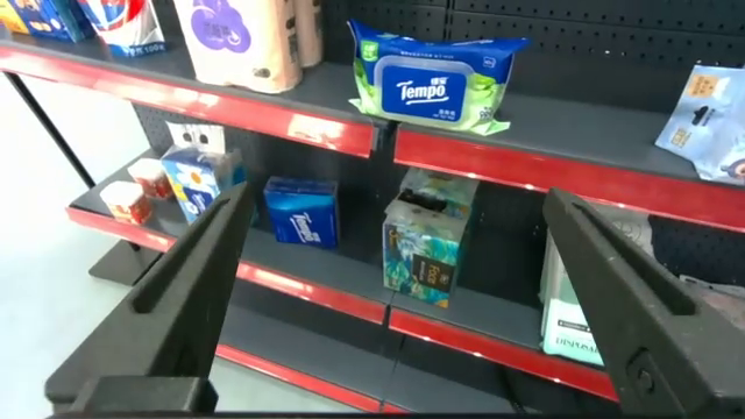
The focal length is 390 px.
[request] Estimate the blue pack located at (300, 199)'s real width, not how big it looks in the image. I need it in meters. A rough figure will do. Tell me briefly.
[reply] Looks like 0.14 m.
[request] Work out how far the teal box located at (203, 172) is from the camera's viewpoint. I need it in meters. A rough figure will do. Tell me briefly.
[reply] The depth is 0.78 m.
[request] Please determine how far apart the blue pack located at (300, 199) and the teal box located at (203, 172) are. I need it in meters. A rough figure will do. Tell me briefly.
[reply] Roughly 0.21 m.
